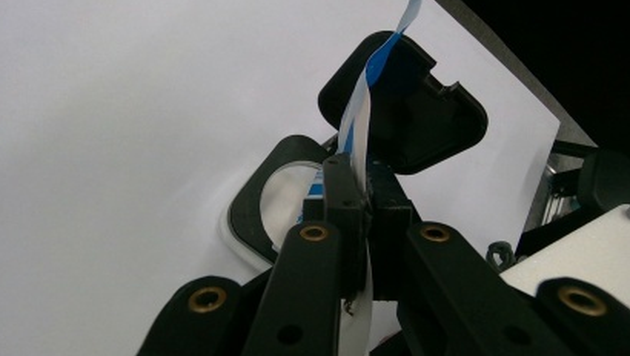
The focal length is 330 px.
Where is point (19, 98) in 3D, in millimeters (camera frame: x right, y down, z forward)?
(-198, -53, 224)

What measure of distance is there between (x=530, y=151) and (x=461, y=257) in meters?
0.411

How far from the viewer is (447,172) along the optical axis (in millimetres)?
345

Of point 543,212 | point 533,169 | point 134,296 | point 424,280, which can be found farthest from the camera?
point 543,212

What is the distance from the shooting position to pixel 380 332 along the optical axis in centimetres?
27.8

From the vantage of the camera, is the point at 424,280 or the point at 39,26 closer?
the point at 424,280

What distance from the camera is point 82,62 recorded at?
243mm

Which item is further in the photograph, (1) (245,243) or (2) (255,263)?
(2) (255,263)

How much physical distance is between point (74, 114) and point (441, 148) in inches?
9.60

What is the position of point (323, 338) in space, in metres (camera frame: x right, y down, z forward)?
(0.001, 0.024, 0.050)

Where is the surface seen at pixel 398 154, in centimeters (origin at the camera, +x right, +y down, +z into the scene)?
(4.8, -1.4, 19.1)

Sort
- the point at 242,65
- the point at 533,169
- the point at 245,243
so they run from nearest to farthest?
1. the point at 245,243
2. the point at 242,65
3. the point at 533,169

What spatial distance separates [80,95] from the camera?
23.8 centimetres

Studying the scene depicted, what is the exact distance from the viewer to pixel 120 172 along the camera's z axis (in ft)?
0.774

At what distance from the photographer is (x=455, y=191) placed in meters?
0.343

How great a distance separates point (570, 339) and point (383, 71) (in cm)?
12.8

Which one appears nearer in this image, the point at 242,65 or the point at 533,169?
the point at 242,65

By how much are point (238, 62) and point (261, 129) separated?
2.50 inches

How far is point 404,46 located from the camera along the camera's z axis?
0.141 m

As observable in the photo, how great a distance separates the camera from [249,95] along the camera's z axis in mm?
285

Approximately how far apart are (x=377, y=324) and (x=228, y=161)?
182 millimetres

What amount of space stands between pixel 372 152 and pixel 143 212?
0.164 metres

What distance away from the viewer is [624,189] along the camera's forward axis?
1.162 ft
